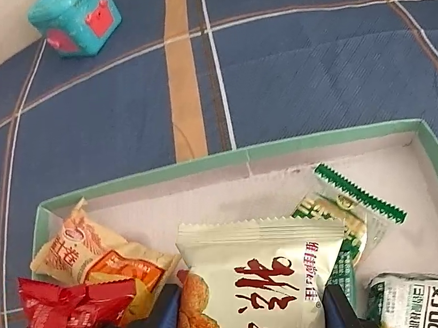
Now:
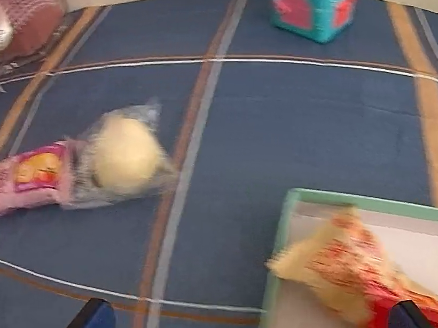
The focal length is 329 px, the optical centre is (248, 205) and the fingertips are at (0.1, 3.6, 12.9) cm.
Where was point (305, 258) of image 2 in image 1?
[43, 255]
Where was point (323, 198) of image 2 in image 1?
[61, 201]
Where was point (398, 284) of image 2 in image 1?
[110, 255]
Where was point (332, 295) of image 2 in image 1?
[64, 277]
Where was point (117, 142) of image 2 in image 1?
out of view
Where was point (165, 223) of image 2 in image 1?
[1, 254]
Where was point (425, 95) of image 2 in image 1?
[172, 59]
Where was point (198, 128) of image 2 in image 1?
[10, 176]
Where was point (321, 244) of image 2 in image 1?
[51, 241]
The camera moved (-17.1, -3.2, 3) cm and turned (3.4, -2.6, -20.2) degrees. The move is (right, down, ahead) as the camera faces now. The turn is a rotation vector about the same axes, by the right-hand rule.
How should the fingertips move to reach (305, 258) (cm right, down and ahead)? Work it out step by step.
Match in image 1: (43, 255)
Lens distortion: too large to triangulate
Depth ≈ 17.4 cm
Right of the camera = (x − centre x) × depth / focal length = (305 − 248) × 17.4 / 329 = 3.0 cm
Down from the camera = (y − centre y) × depth / focal length = (258 − 205) × 17.4 / 329 = 2.8 cm
From the fingertips = (right, down, depth) − fingertips = (3.0, 2.8, 17.4) − (0.1, 3.6, 12.9) = (2.9, -0.8, 4.5) cm
Would closing now pinch that exact spot? no
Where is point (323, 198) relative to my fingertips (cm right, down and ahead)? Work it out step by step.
Match in image 1: (61, 201)
Lens distortion: too large to triangulate
Depth ≈ 19.7 cm
Right of the camera = (x − centre x) × depth / focal length = (323 − 248) × 19.7 / 329 = 4.5 cm
Down from the camera = (y − centre y) × depth / focal length = (198 − 205) × 19.7 / 329 = -0.4 cm
From the fingertips = (right, down, depth) − fingertips = (4.5, -0.4, 19.7) − (0.1, 3.6, 12.9) = (4.4, -4.0, 6.8) cm
Would closing now pinch that exact spot? no
